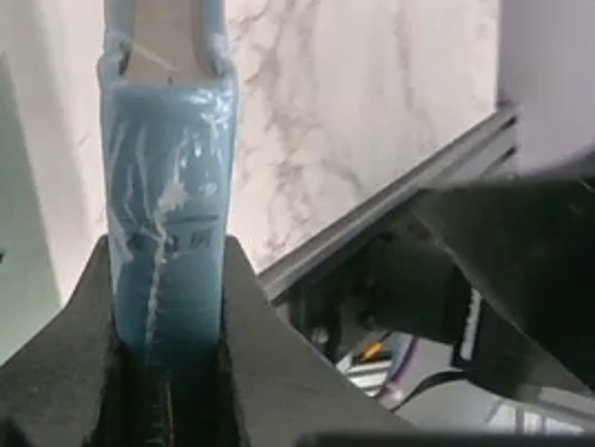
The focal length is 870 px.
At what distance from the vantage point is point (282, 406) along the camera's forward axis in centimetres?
7.8

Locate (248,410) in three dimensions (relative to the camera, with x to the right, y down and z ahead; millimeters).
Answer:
(-4, 16, 77)

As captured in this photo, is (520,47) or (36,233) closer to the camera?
(36,233)

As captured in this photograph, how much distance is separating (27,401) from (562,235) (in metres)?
0.260

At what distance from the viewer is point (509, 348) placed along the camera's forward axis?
515 mm

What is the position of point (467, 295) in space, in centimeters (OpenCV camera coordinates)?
(10.2, 4.2, 55.4)

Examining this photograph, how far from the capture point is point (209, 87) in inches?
2.98

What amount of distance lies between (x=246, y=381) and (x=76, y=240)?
29.5cm

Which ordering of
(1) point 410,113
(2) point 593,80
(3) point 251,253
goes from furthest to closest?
1. (2) point 593,80
2. (1) point 410,113
3. (3) point 251,253

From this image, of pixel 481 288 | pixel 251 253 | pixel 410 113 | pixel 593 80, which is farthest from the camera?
pixel 593 80

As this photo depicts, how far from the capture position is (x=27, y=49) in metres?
0.321

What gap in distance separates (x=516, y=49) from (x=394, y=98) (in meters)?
0.250

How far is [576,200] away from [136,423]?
0.236 metres

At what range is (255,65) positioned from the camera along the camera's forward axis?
45.7cm

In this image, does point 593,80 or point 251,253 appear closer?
point 251,253

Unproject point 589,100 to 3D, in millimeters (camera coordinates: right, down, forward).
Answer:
(259, -112, 805)

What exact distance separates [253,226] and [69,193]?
149 millimetres

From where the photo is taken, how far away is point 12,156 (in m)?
0.300

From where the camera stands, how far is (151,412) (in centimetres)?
10.0

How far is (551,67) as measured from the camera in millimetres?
807

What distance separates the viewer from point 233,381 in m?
0.086

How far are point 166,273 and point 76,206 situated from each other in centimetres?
28.5

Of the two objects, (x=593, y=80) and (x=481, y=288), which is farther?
(x=593, y=80)
